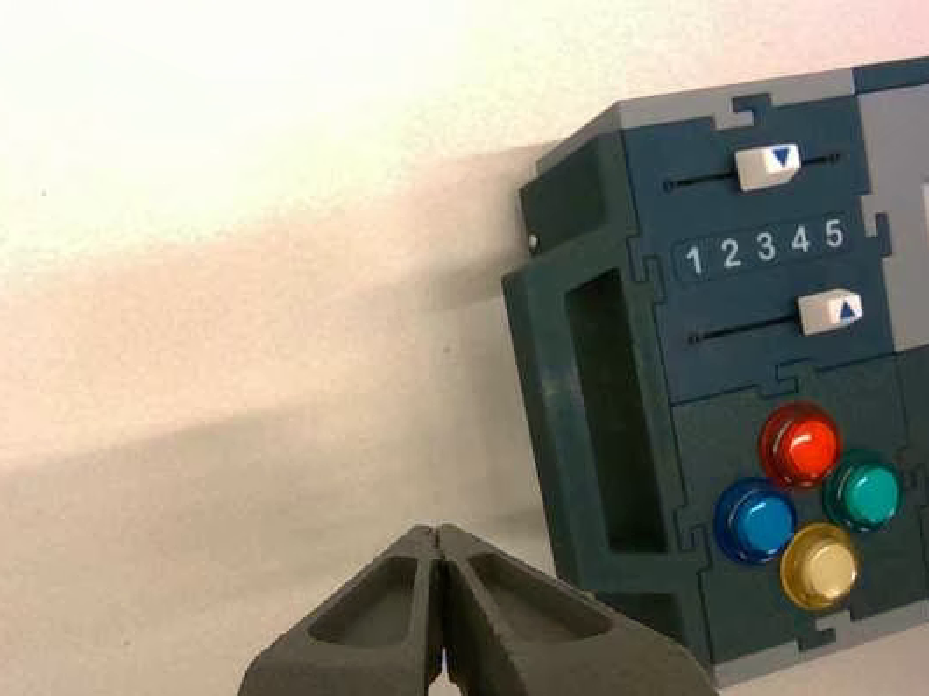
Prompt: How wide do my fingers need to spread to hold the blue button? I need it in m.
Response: 0.029 m

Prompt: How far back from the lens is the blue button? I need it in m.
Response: The depth is 0.275 m.

